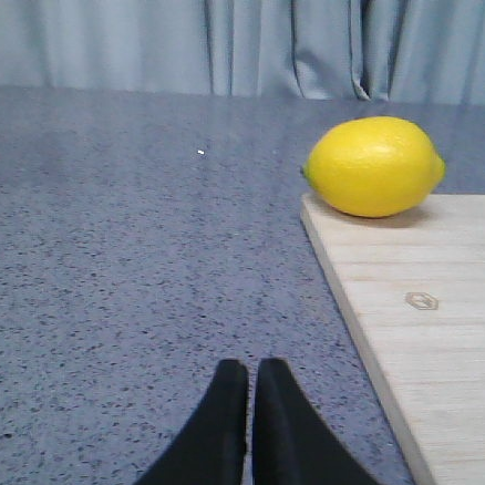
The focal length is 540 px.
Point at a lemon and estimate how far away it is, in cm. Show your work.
Position in the image: (374, 166)
Edge pixels: (334, 206), (416, 125)
Size in the image = √((416 - 334)² + (206 - 125)²) = 115 px
Real size ≈ 7.3 cm
Depth = focal length · real size / size in the image = 540 · 7.3 / 115 = 34.3 cm
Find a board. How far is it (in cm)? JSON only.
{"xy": [470, 296], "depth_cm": 30.6}
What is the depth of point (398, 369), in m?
0.25
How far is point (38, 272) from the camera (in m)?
0.33
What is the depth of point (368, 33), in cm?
66.9
